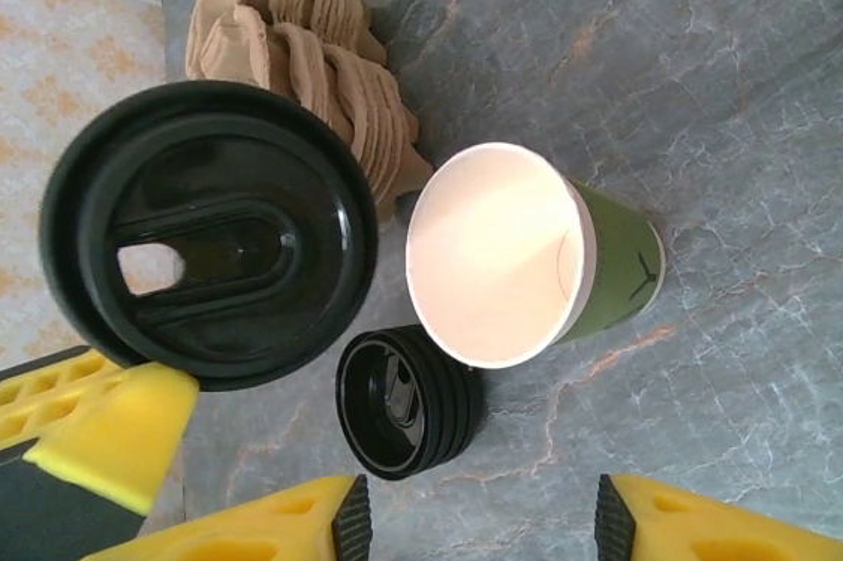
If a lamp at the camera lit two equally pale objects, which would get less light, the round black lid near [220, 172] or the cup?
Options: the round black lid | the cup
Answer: the cup
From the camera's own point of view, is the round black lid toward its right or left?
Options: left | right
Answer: left
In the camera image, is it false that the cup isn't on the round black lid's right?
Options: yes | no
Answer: yes
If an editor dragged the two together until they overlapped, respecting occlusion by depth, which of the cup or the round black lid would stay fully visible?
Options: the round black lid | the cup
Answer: the round black lid
